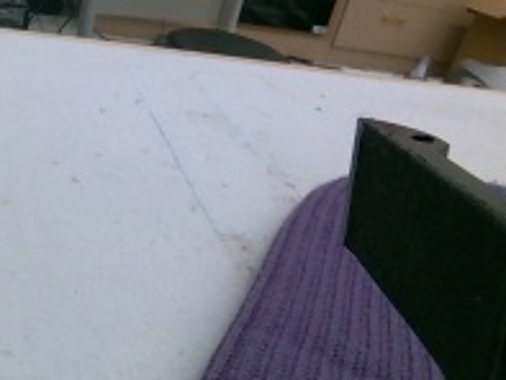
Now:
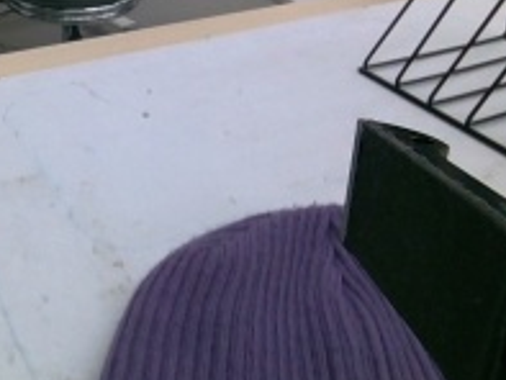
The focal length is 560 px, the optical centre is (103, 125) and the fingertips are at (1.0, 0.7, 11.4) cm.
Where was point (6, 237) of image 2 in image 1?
[193, 143]
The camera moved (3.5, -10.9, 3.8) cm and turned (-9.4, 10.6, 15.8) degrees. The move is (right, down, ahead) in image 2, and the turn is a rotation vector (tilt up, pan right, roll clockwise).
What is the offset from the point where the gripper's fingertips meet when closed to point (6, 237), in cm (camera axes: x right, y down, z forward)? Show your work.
In image 1: (193, 143)
Lens distortion: small
Corrected for the turn = (193, 143) rotated by (9.4, -10.6, -15.8) degrees = (79, 41)
Disparity in y = 41 - 237 = -196 px
Pixels from centre = 41 - 125 = -84 px
Depth = (focal length × move down - pixels from centre × move ahead) / disparity = (560 × (-10.9) - (-84) × 3.8) / (-196) = (-6104 - (-319.2)) / (-196) = -5784.8 / (-196) = 29.5 cm
Right of the camera = (x - centre x) × depth / focal length = (6 - 103) × 29.5 / 560 = -5.1 cm
Down from the camera = (y - centre y) × depth / focal length = (237 - 125) × 29.5 / 560 = 5.9 cm
From the fingertips = (right, down, depth) - fingertips = (-5.1, 5.9, 29.5) - (1.0, 0.7, 11.4) = (-6.1, 5.2, 18.1) cm
Would closing now pinch that exact spot? no
